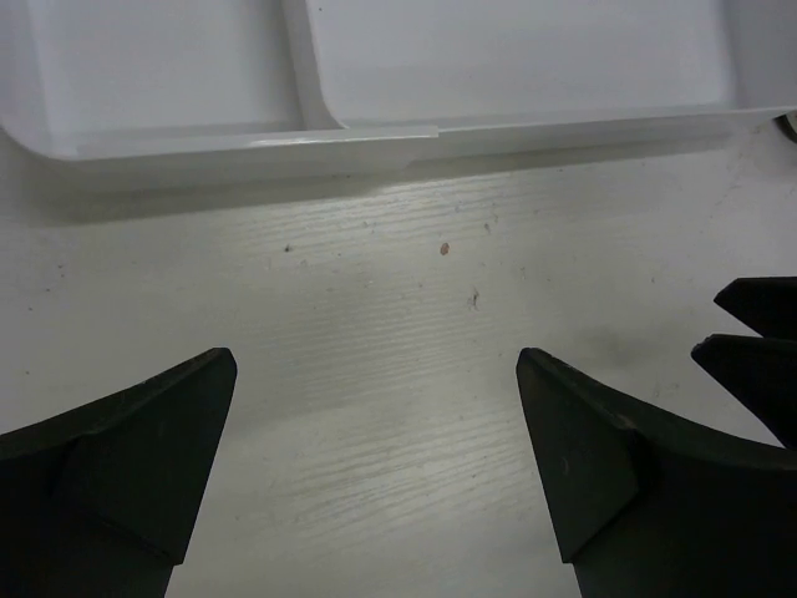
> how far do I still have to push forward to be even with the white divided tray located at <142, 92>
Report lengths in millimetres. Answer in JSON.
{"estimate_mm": 96}
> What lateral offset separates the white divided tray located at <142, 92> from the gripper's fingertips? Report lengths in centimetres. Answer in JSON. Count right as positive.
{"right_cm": -8.9}
